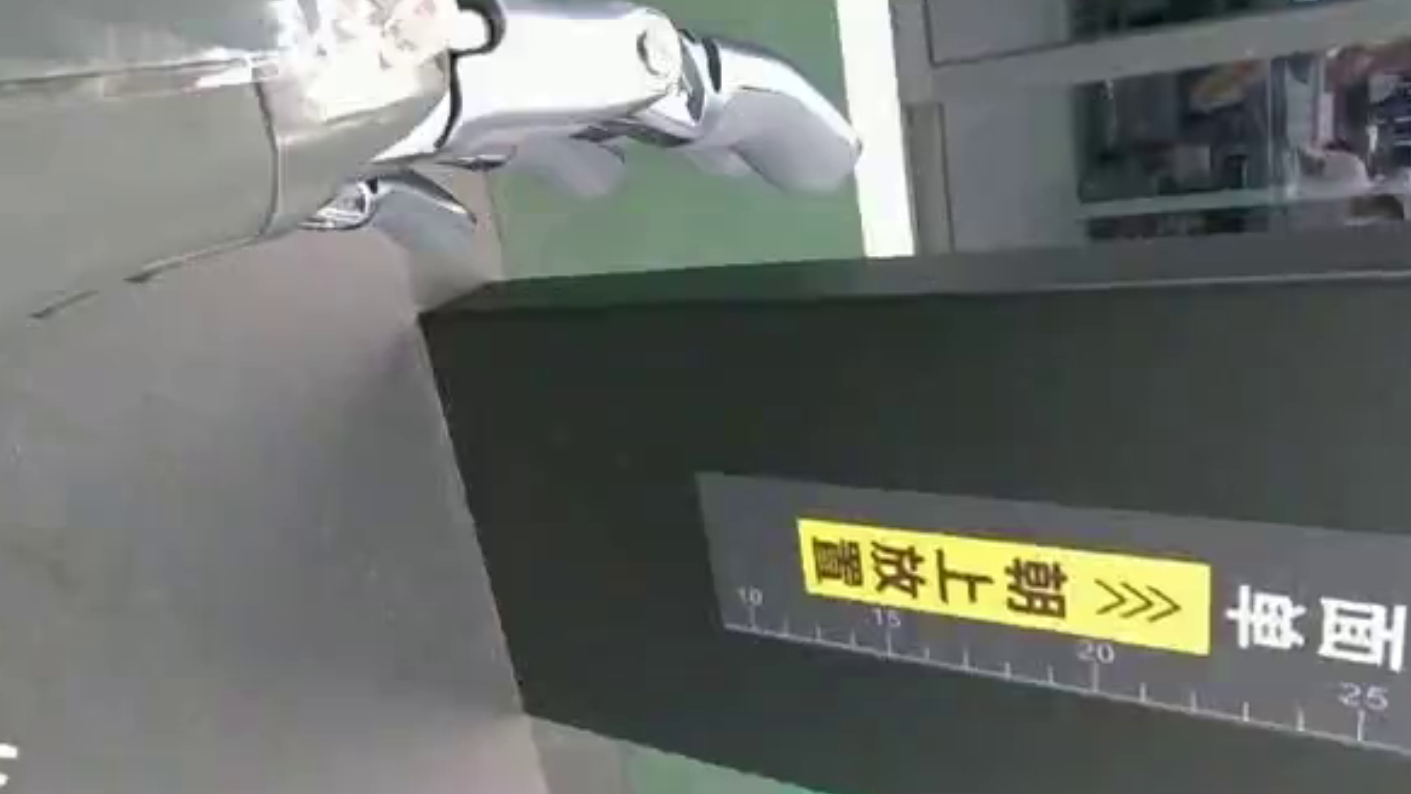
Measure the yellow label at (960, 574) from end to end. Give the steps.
True size ~ 9.1 cm
Endpoints: (802, 552), (1207, 610)
Size in pixels = sqrt((1207 - 802)**2 + (610 - 552)**2) = 409 px
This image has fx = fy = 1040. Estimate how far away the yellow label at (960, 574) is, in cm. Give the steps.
Depth = focal length * true size / size in pixels = 1040 * 9.1 / 409 = 23.1 cm
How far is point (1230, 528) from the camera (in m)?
0.20
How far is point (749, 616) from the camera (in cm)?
28.8
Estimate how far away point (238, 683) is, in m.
0.27
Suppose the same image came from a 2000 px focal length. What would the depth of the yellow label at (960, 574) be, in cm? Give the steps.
Depth = focal length * true size / size in pixels = 2000 * 9.1 / 409 = 44.5 cm
